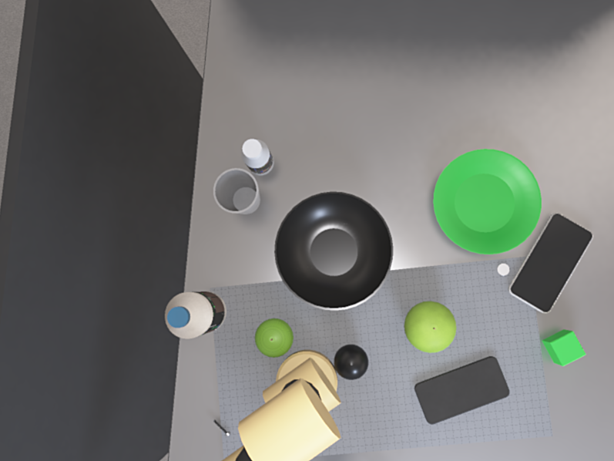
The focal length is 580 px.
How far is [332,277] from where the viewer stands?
3.214ft

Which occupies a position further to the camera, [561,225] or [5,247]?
[561,225]

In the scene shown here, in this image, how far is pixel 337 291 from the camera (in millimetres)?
966

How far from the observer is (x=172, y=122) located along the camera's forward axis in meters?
1.517

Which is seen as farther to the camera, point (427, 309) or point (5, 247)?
point (427, 309)

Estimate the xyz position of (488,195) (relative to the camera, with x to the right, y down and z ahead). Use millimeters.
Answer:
(307, -59, 981)

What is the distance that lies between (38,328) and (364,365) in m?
0.515

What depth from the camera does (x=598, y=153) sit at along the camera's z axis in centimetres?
98.2

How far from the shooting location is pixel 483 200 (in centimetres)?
98.1

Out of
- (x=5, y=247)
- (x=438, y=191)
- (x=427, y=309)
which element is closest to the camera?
(x=5, y=247)

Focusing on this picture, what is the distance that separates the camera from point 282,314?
98.3 centimetres

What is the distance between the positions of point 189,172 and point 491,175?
98.7 centimetres

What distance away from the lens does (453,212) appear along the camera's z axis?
0.979 meters

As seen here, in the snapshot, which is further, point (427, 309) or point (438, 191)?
point (438, 191)

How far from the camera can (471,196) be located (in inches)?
38.67

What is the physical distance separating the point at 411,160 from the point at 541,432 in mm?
495

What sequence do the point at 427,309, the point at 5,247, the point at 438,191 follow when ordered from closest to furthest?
the point at 5,247 → the point at 427,309 → the point at 438,191

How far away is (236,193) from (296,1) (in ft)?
1.188

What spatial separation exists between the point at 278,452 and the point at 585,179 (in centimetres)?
70.7

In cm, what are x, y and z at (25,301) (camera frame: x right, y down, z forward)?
(-41.9, 10.5, 85.9)

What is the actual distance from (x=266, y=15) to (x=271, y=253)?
1.401ft

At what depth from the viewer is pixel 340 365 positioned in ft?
3.015

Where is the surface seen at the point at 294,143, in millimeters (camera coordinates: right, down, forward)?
(-22, -153, 1012)
